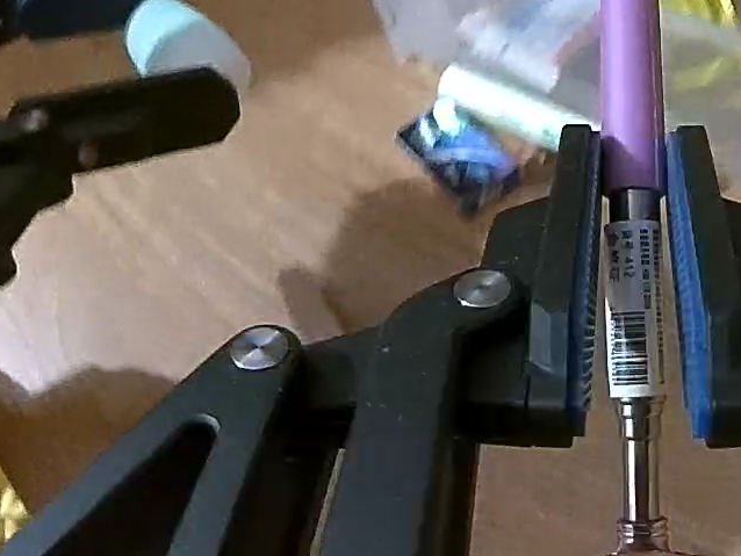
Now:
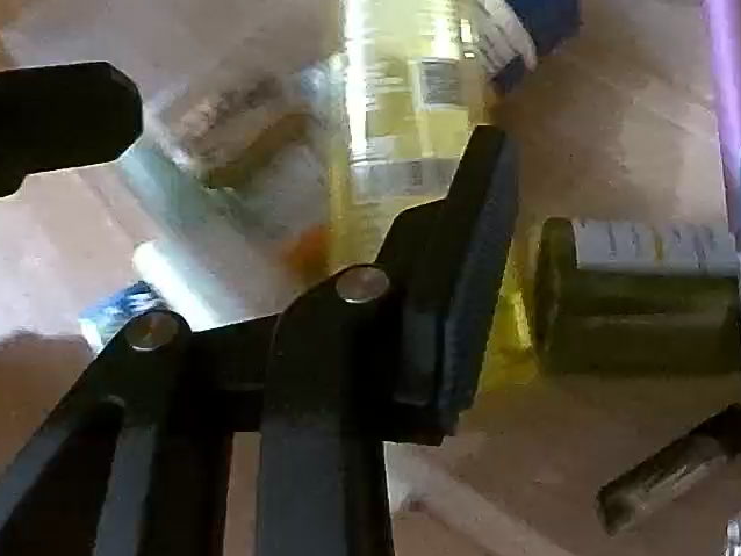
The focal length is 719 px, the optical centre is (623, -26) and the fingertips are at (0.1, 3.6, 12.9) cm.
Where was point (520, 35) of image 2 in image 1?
out of view
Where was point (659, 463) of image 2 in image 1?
out of view
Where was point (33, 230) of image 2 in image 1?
[326, 104]
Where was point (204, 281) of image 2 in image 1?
[497, 89]
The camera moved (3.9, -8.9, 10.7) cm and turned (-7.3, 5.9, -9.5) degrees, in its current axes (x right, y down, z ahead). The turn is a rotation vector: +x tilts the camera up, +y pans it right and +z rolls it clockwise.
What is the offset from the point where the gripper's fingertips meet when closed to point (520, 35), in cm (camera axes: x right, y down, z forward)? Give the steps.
Same point in image 1: out of view, so can't triangulate
Depth ≈ 21.6 cm
Right of the camera = (x − centre x) × depth ÷ focal length = (520 − 623) × 21.6 ÷ 719 = -3.1 cm
Down from the camera = (y − centre y) × depth ÷ focal length = (35 − (-26)) × 21.6 ÷ 719 = 1.8 cm
From the fingertips = (right, down, depth) − fingertips = (-3.1, 1.8, 21.6) − (0.1, 3.6, 12.9) = (-3.2, -1.8, 8.7) cm
If I closed now, would that point be between the fingertips? no
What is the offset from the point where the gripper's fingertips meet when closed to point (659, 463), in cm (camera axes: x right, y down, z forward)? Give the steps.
Same point in image 1: out of view, so can't triangulate
Depth ≈ 15.3 cm
Right of the camera ≈ 0.9 cm
Down from the camera ≈ 12.6 cm
From the fingertips = (right, down, depth) − fingertips = (0.9, 12.6, 15.3) − (0.1, 3.6, 12.9) = (0.8, 9.0, 2.4) cm
If I closed now, would that point be between the fingertips? no
